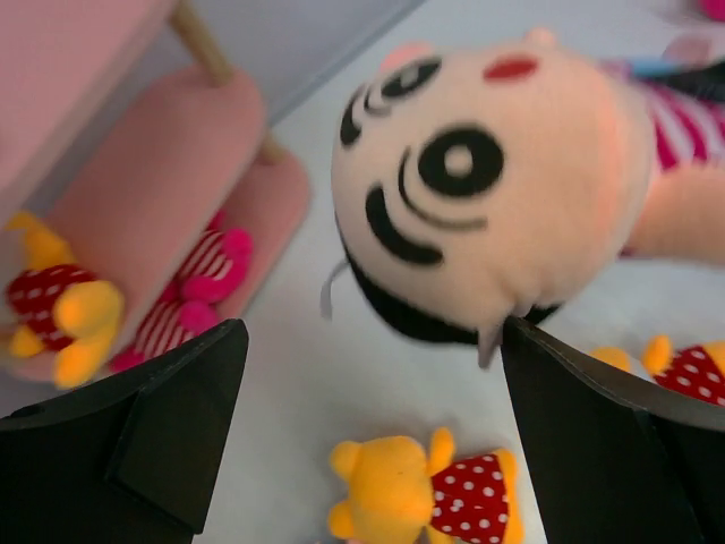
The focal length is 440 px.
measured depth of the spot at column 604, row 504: 8 cm.
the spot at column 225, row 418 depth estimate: 13 cm.
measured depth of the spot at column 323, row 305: 60 cm.
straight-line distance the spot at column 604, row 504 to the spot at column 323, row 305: 53 cm.
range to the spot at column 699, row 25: 62 cm.
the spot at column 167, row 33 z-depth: 54 cm.
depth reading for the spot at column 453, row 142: 13 cm.
